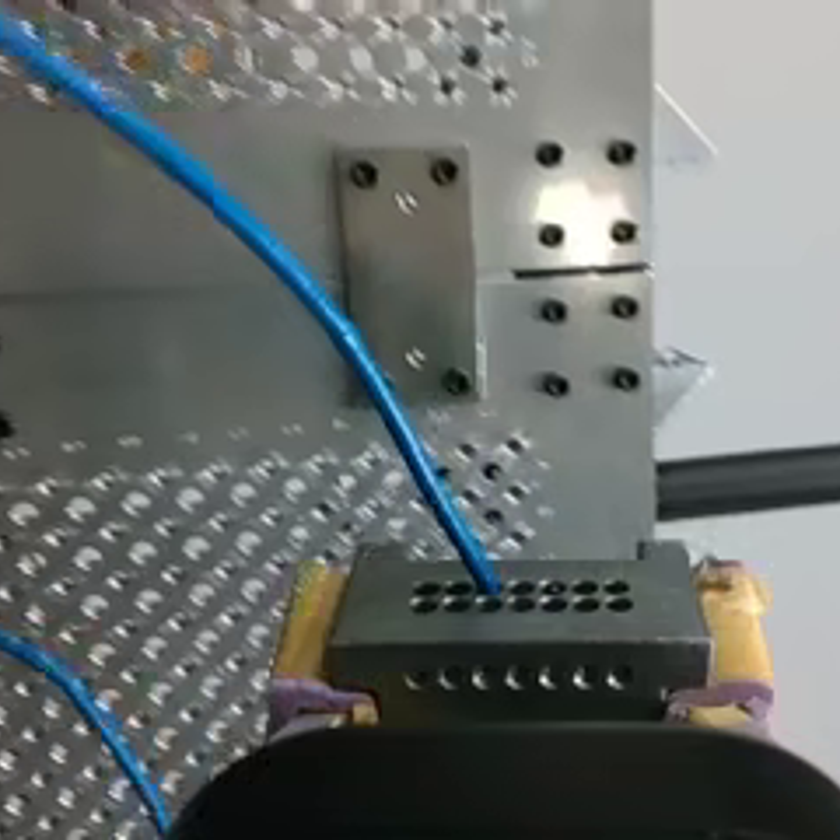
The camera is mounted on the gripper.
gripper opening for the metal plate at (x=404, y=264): 4.9 centimetres
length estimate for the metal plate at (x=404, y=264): 9.7 centimetres
